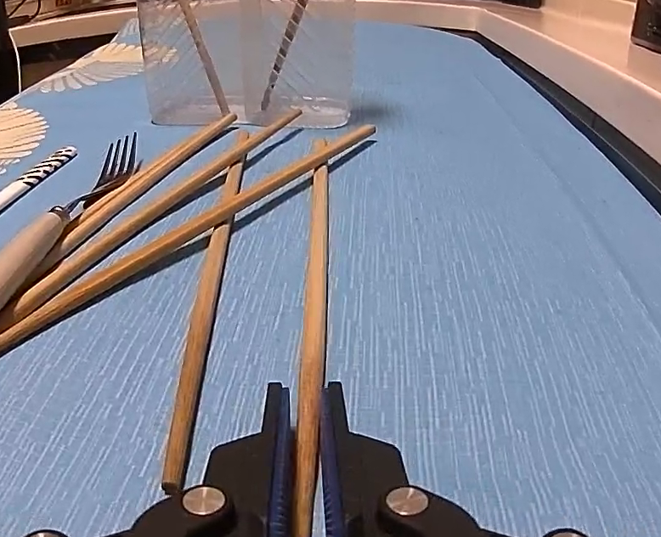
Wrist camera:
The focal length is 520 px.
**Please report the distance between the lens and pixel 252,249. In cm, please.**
20.0 cm

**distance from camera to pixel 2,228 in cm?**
21.5 cm

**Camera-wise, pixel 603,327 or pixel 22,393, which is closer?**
pixel 22,393

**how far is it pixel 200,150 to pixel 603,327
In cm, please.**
22.6 cm

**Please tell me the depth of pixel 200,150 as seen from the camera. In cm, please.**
28.5 cm

